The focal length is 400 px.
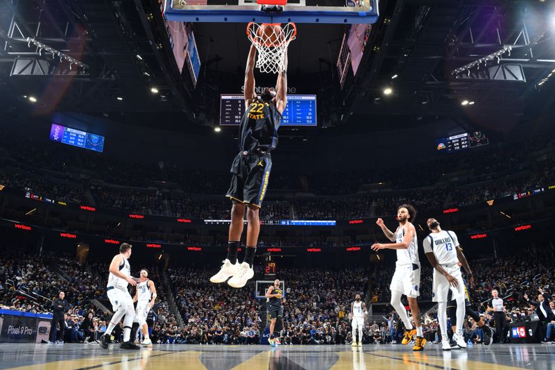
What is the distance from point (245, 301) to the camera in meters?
26.4

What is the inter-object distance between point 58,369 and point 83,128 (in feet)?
105

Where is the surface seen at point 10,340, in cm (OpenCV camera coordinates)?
(-811, 471, 1213)

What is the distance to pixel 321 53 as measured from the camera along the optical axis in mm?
23031

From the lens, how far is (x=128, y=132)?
3344 centimetres

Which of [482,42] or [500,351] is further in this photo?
[482,42]

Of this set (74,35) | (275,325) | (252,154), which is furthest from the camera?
(74,35)

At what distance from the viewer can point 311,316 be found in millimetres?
22953

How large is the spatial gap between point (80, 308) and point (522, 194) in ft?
85.1

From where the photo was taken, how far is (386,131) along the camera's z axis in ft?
112

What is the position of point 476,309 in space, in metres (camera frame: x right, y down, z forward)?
(9.98, 6.22, 20.03)

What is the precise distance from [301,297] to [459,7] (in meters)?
19.7

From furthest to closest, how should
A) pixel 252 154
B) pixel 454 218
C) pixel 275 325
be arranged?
pixel 454 218
pixel 275 325
pixel 252 154

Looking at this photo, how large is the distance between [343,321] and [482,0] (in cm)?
1710

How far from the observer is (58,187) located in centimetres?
2869

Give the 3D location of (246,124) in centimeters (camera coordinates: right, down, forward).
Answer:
(-42, -82, 543)

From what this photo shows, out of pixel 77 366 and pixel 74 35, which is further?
pixel 74 35

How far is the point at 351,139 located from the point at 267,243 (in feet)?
38.3

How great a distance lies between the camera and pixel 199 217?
104 ft

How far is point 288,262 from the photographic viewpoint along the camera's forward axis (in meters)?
32.8

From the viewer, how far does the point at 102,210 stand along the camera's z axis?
28.2 meters

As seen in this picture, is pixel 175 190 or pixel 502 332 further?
pixel 175 190

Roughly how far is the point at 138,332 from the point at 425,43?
47.4 feet
